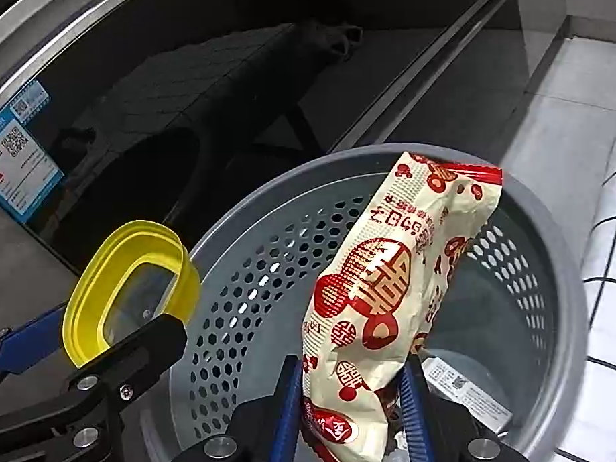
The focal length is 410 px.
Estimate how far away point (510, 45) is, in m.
0.710
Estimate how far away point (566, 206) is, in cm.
73.7
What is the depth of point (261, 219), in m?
0.308
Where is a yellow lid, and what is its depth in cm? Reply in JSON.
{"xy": [141, 273], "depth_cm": 18.5}
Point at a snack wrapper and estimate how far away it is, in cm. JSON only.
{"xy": [375, 300], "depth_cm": 10.6}
